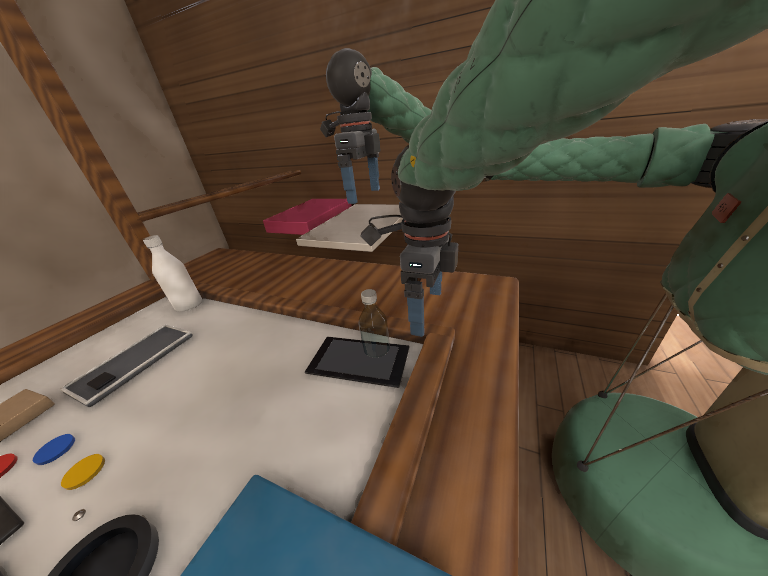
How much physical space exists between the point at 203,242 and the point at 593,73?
2.303 m

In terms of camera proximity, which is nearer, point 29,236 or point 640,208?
point 640,208

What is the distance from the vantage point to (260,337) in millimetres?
604

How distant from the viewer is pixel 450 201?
1.187ft

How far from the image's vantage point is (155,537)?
0.305m

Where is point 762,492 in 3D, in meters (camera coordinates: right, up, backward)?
(0.860, -0.464, -0.614)

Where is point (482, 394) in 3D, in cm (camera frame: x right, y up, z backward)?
(16.0, -17.3, -43.9)

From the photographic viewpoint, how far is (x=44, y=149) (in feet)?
4.036

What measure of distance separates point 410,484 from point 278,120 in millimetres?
1672

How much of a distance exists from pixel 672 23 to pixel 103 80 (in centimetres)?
221.7

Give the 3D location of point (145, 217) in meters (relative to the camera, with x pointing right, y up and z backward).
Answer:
(-0.754, 0.223, -0.854)

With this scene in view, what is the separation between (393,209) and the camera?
128.1cm

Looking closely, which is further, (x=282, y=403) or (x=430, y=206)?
(x=282, y=403)

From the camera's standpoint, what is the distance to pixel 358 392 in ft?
1.489

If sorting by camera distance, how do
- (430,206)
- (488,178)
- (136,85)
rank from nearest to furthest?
1. (430,206)
2. (488,178)
3. (136,85)

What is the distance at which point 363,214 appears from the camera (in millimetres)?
1258

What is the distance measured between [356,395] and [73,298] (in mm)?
1796

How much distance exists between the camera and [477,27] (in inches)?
37.49

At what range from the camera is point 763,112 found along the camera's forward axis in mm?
809

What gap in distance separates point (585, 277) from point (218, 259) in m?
1.581

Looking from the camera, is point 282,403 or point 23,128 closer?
point 282,403

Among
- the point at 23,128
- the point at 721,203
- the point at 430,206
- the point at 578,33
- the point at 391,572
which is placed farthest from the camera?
the point at 23,128

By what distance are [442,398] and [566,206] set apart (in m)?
1.084
